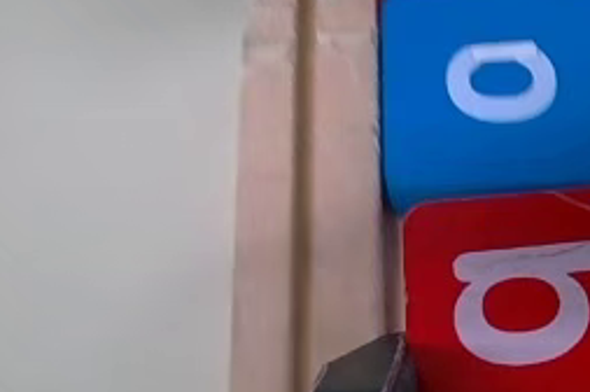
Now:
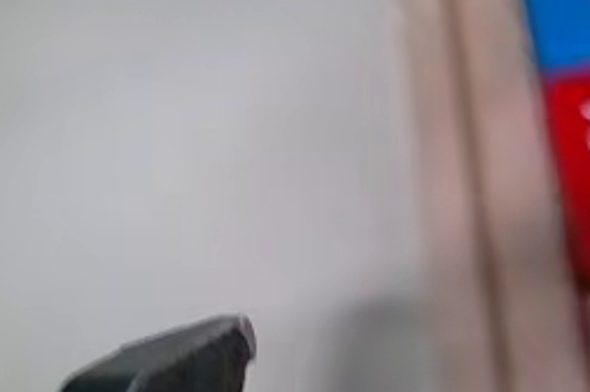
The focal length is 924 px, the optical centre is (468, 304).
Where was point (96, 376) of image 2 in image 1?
on the gripper
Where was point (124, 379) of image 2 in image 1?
on the gripper
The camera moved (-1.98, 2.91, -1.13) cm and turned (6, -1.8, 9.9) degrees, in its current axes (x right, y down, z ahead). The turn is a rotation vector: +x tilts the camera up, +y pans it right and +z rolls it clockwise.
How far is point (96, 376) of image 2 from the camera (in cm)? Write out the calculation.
Same point in image 1: it moves with the camera, so can't triangulate
Depth by eye ~ 7.6 cm
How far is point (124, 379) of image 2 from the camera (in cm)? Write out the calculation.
Same point in image 1: it moves with the camera, so can't triangulate
Depth by eye ~ 7.5 cm
